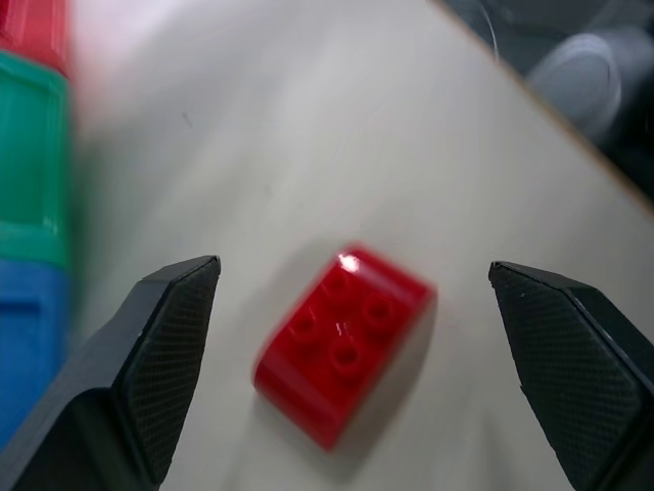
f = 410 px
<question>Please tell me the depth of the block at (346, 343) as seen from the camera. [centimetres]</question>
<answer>12.1 cm</answer>
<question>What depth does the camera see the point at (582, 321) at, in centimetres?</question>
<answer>6.8 cm</answer>
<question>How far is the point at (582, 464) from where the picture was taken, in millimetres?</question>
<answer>67 mm</answer>
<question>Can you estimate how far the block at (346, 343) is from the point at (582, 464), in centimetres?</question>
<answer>6.6 cm</answer>
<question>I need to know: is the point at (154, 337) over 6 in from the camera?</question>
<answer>no</answer>
